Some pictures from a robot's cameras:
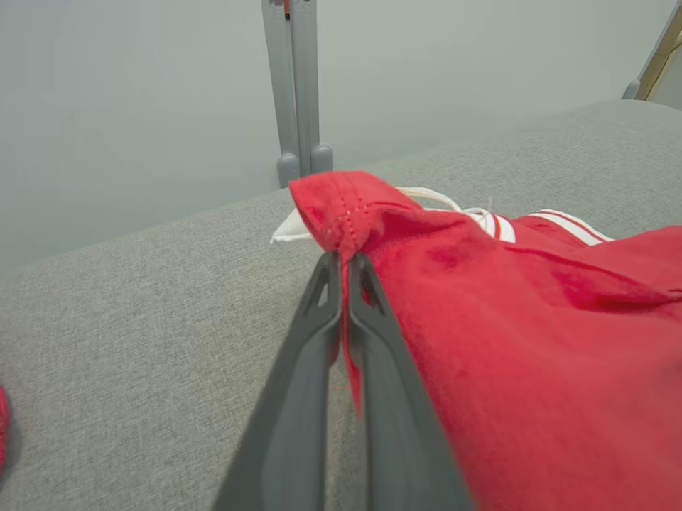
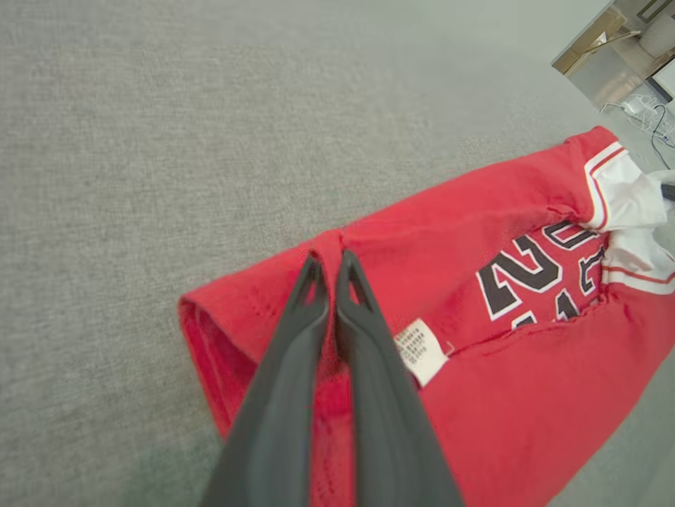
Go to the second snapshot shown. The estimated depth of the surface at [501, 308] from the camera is 8 in.
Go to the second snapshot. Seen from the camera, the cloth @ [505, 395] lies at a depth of 7 in.
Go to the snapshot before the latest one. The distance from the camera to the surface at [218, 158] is 22 in.
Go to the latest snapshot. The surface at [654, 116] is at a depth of 102 in.
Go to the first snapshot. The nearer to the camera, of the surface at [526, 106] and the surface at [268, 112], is the surface at [268, 112].
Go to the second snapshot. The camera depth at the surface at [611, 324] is 9 in.
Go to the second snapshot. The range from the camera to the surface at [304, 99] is 8 in.
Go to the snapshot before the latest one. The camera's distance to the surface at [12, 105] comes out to 15 in.
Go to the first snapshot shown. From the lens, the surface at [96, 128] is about 18 in away.
